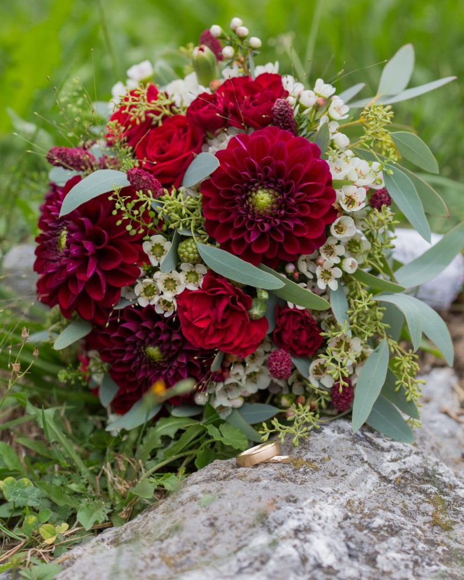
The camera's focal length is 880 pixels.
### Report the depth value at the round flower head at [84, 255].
54.8 cm

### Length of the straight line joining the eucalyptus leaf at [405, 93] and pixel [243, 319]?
20.7 cm

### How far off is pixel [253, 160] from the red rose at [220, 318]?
9.6 cm

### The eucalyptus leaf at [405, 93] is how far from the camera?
61.2 cm

